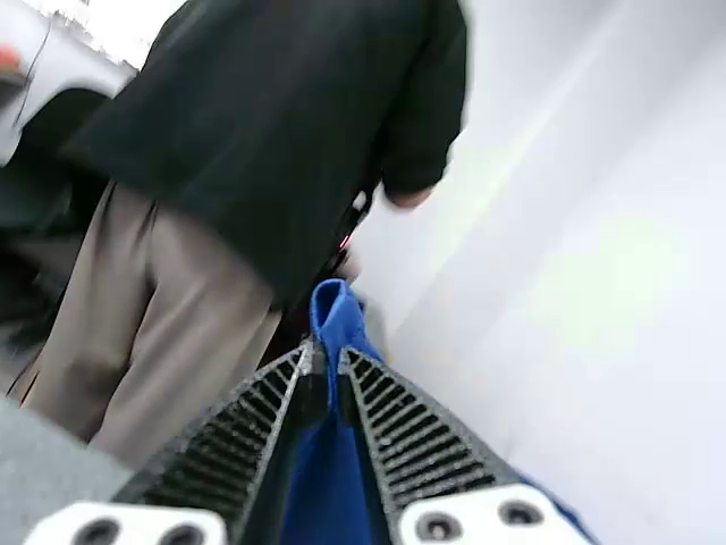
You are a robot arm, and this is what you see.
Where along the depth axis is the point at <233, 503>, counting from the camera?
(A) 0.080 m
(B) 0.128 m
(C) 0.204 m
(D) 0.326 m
A
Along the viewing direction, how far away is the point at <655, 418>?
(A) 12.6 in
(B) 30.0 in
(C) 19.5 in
B
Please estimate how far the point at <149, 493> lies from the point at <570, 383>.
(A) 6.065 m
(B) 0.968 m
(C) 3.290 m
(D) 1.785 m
B
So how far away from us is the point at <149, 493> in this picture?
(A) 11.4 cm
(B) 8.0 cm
B
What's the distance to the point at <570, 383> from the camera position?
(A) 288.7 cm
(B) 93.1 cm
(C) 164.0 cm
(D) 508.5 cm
B
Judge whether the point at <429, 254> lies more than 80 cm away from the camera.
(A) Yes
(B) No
A
